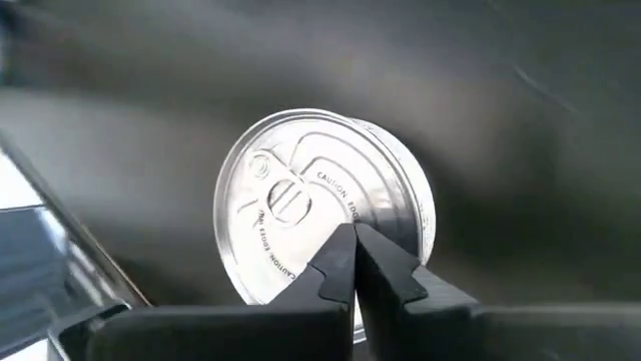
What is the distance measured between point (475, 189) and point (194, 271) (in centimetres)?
17.0

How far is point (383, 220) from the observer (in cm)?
10.8

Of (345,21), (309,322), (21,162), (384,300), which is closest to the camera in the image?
(309,322)

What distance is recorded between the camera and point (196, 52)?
0.18 meters

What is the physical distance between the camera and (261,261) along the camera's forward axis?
12.7cm

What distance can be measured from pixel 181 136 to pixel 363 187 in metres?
0.14

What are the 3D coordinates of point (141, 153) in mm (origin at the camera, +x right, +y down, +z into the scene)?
(-125, -18, 219)

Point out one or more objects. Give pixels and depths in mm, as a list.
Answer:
- flat silver tin (321, 205): 115 mm

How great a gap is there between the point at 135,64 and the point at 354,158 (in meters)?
0.18

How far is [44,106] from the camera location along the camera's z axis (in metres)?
0.28

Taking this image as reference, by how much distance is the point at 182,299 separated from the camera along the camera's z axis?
21.3 centimetres

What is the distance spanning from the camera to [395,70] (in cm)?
13.1

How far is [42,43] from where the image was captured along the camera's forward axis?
0.889 ft

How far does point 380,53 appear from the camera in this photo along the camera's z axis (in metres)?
0.13

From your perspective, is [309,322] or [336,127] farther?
[336,127]

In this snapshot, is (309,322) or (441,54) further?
(441,54)

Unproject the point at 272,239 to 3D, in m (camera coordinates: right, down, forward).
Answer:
(-0.021, 0.022, 0.124)

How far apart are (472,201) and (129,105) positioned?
0.22m
